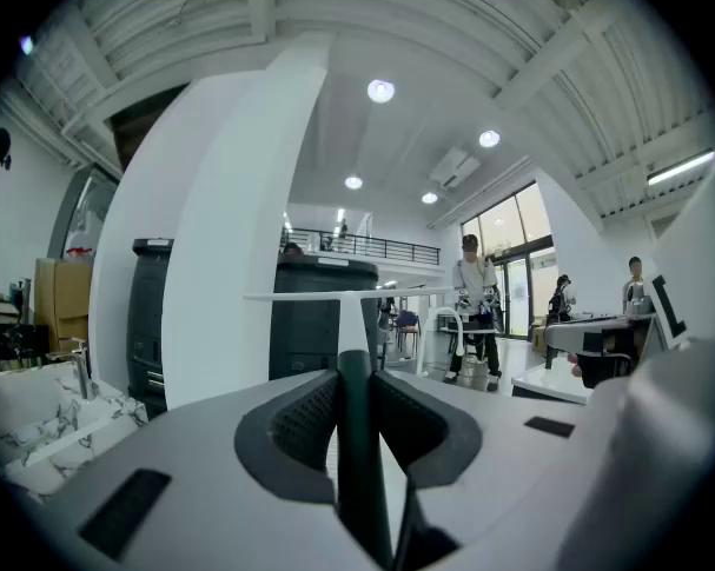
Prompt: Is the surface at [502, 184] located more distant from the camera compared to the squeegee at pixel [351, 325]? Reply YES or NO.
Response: YES

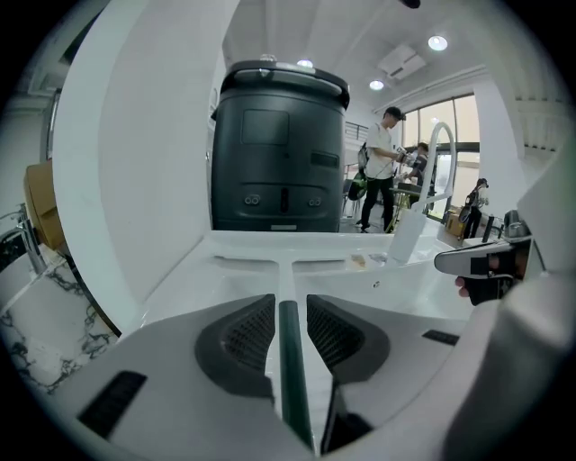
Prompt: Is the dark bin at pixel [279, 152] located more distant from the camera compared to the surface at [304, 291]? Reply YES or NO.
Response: YES

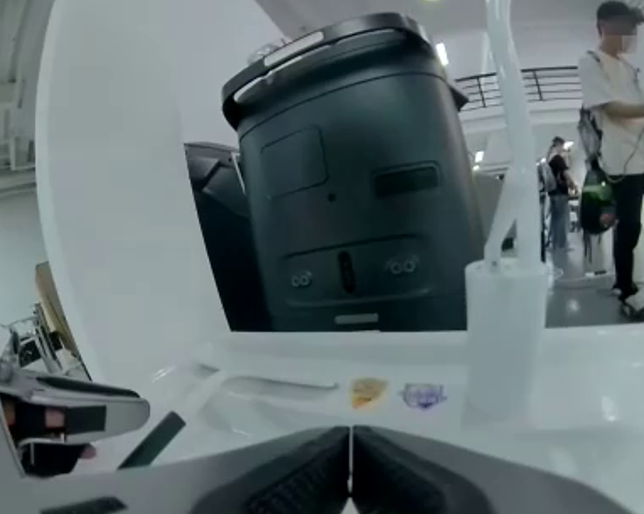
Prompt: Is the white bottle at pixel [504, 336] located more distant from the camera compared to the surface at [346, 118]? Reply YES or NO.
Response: NO

